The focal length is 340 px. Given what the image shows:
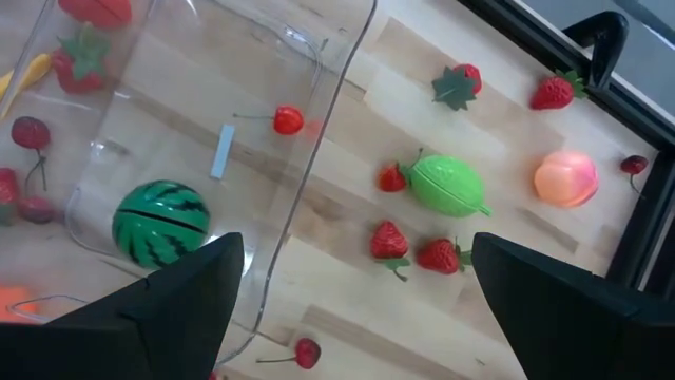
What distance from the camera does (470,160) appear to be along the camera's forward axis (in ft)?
1.097

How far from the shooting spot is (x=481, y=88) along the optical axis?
337 mm

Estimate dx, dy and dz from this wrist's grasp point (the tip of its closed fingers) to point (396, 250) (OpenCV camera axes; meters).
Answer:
(0.040, 0.033, 0.181)

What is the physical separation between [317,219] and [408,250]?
3.58 inches

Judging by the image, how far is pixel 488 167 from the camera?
0.339 metres

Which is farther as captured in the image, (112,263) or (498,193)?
(498,193)

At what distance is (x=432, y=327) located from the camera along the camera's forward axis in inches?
12.83

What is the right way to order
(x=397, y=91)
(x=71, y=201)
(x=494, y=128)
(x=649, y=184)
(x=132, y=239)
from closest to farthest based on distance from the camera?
(x=132, y=239), (x=71, y=201), (x=397, y=91), (x=494, y=128), (x=649, y=184)

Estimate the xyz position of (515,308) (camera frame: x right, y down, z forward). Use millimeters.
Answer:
(46, 31, 88)

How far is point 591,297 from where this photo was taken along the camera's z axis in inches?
2.60

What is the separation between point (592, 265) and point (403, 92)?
27.7 cm

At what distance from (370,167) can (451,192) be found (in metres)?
0.074

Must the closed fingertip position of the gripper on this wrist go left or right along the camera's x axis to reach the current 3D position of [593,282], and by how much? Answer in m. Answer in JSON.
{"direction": "right", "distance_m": 0.044}

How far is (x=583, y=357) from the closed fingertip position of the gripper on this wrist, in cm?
5.9

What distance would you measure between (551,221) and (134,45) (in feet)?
1.375

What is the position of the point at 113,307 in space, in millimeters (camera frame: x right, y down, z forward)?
(-40, 21, 61)

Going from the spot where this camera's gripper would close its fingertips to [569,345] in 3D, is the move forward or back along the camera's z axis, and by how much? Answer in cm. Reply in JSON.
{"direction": "back", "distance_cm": 3.8}

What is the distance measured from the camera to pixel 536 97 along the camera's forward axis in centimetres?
34.1

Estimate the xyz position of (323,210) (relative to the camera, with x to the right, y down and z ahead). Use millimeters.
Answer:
(-11, 18, 304)

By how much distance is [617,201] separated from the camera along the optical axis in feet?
1.220

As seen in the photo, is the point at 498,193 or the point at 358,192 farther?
the point at 498,193

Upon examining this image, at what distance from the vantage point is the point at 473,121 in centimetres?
33.5

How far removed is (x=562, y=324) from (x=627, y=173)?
40.9 centimetres

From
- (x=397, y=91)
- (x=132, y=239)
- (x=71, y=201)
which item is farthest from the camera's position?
(x=397, y=91)

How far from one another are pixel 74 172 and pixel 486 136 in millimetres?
361

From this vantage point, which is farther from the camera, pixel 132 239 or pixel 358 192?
pixel 358 192

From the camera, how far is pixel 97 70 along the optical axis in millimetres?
266
